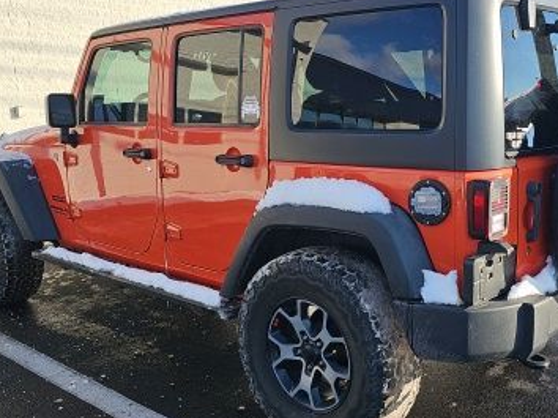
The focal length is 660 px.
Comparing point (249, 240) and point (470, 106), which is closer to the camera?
point (470, 106)

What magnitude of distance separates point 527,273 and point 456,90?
85 cm

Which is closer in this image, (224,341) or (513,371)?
(513,371)

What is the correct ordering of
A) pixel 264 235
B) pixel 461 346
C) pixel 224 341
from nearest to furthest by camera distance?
pixel 461 346, pixel 264 235, pixel 224 341

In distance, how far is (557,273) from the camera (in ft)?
9.02

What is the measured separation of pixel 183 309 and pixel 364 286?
2621 mm

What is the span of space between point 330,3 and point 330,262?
1134 mm

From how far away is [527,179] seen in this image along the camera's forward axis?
2.65m

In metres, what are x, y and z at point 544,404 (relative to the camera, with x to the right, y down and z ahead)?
(1.37, 1.01, 3.24)

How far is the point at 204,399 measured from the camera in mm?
3477

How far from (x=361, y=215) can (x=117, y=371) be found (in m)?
2.04

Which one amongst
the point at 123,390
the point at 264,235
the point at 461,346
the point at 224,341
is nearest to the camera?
the point at 461,346

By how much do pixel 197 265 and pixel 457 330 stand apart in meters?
1.68

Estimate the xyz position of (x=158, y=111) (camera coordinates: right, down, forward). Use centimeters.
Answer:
(-67, -54, 375)

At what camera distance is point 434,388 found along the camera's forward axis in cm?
347

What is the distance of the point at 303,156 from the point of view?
297cm

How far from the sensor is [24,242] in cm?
495

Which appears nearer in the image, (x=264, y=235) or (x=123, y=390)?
(x=264, y=235)

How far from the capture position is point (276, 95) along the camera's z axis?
10.1 feet

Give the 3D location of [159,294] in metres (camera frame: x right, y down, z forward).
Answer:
(-0.67, 0.49, 3.81)

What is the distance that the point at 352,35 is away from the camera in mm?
2840

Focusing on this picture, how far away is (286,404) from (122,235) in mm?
1769

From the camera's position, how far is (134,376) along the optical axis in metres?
3.84
